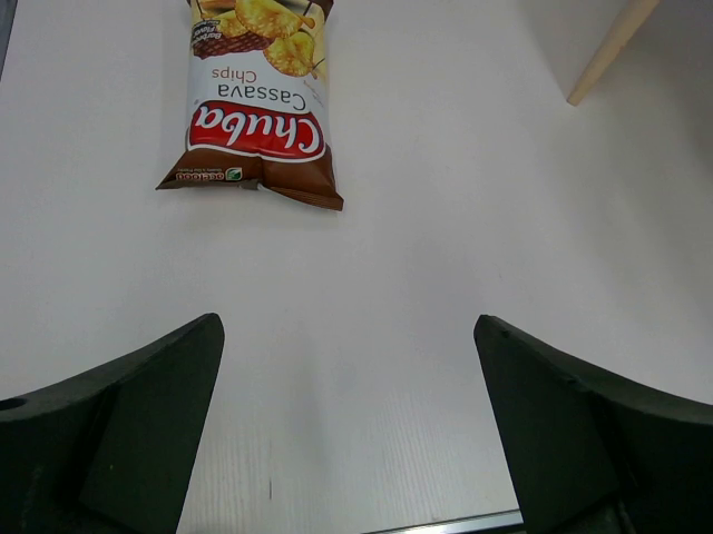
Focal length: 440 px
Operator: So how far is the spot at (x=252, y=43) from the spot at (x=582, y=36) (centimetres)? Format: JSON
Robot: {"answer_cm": 45.5}
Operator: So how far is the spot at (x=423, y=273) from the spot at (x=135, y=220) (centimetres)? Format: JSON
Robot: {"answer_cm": 29.8}
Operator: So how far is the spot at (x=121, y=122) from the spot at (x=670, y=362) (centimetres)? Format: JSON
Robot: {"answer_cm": 63.3}
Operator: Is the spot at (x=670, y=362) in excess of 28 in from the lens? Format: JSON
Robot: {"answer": false}
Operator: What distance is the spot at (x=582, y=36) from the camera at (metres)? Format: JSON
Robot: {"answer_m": 0.591}
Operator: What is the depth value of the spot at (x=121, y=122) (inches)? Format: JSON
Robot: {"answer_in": 18.8}
